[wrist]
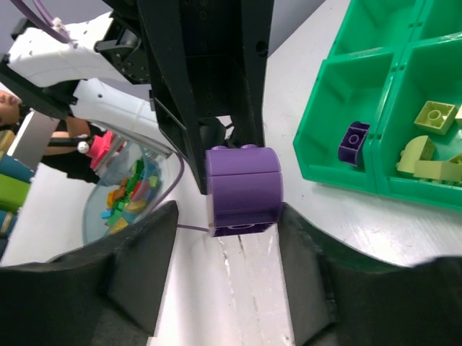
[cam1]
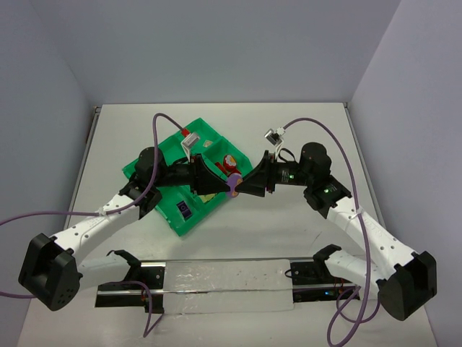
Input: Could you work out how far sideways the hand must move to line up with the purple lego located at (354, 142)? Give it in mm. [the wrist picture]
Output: 168 to the right
